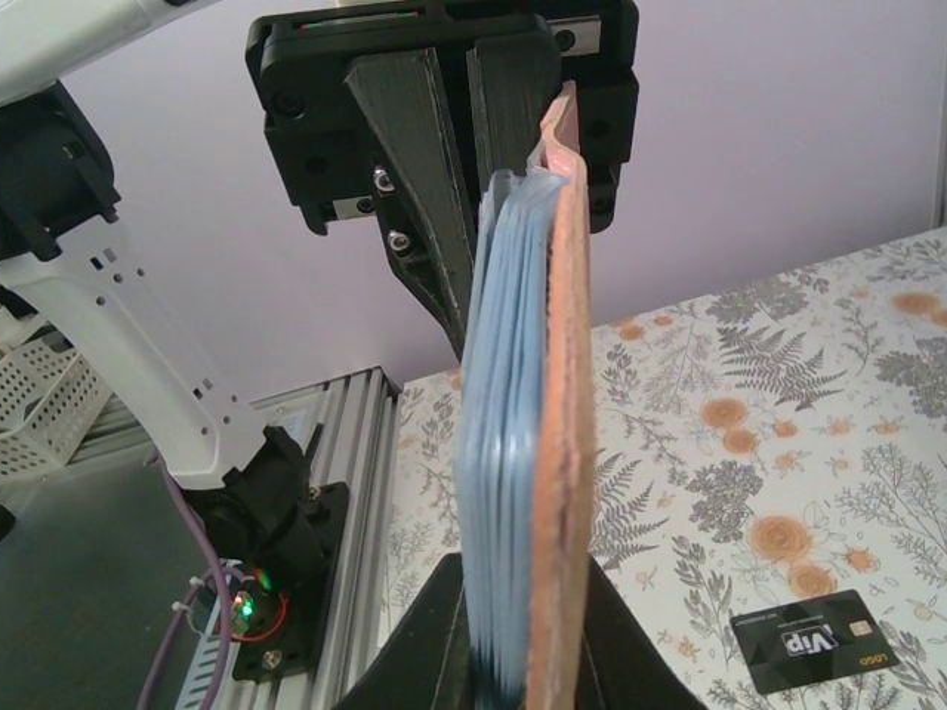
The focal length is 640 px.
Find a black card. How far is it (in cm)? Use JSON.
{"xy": [813, 642], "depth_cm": 39.9}
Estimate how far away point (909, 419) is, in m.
0.520
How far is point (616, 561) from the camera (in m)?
0.490
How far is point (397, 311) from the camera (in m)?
0.786
